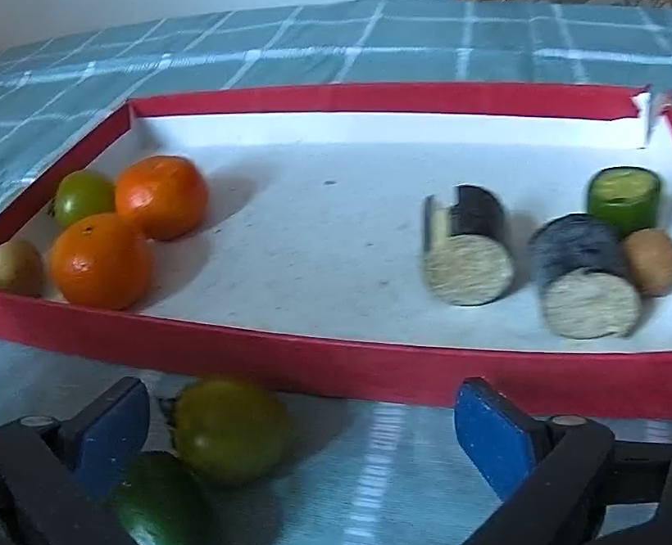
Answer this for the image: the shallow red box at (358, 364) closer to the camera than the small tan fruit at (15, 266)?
Yes
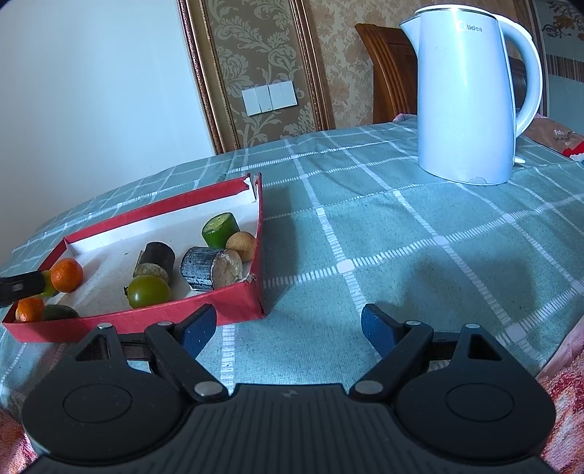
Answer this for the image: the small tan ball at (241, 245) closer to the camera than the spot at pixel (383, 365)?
No
